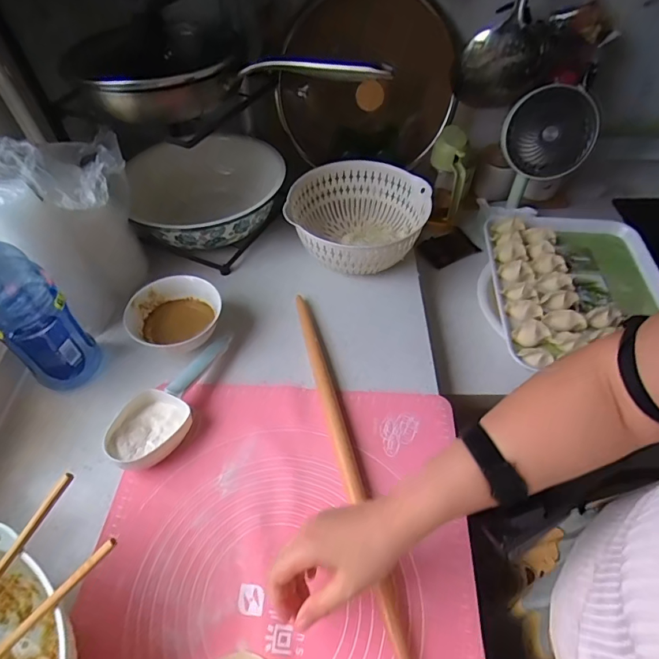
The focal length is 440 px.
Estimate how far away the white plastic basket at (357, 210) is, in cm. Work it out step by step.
Edge pixels: (282, 213), (431, 213)
Physical size ~ 24.9 cm
Size in pixels = 431 - 282 = 149 px
Depth = focal length * physical size / size in pixels = 440 * 24.9 / 149 = 73.5 cm
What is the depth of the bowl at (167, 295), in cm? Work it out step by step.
Edge pixels: (123, 312), (221, 312)
Physical size ~ 13.9 cm
Size in pixels = 221 - 123 = 98 px
Depth = focal length * physical size / size in pixels = 440 * 13.9 / 98 = 62.4 cm
